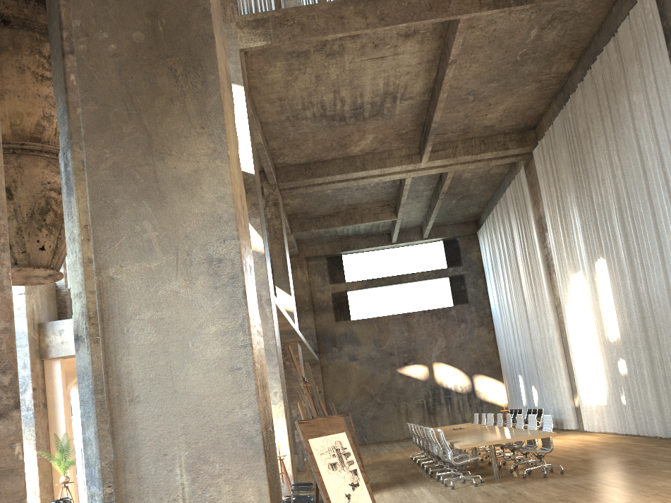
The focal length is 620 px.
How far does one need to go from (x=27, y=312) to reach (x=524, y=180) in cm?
1559

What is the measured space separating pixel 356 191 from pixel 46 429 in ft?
46.9

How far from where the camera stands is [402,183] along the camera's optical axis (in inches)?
866

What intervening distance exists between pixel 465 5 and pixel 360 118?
5221 mm

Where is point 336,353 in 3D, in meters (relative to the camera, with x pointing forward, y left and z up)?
(27.76, -0.06, -4.62)

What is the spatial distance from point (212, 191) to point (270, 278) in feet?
24.1

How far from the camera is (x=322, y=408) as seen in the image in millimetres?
4652

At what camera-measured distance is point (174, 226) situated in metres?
4.61

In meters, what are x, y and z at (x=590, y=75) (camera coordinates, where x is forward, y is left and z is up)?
(15.25, -5.96, 4.07)

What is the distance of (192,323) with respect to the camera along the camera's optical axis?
442 cm

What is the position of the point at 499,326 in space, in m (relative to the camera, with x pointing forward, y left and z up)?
(26.09, -6.94, -3.19)

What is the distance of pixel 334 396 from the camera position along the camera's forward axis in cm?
2727

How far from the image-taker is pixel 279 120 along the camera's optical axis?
17.0 m

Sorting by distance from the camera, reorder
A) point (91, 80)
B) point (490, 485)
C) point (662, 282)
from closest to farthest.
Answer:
point (91, 80) < point (490, 485) < point (662, 282)

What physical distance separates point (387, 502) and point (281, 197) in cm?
1264

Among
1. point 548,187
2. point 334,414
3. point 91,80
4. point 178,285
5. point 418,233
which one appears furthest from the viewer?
point 418,233

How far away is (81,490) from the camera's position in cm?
4201

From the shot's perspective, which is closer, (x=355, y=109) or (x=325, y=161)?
(x=355, y=109)

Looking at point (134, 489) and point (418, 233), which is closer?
point (134, 489)

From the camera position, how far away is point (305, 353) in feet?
73.1

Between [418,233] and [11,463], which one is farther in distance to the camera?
[418,233]

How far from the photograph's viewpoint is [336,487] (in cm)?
419

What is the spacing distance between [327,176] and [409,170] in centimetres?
271
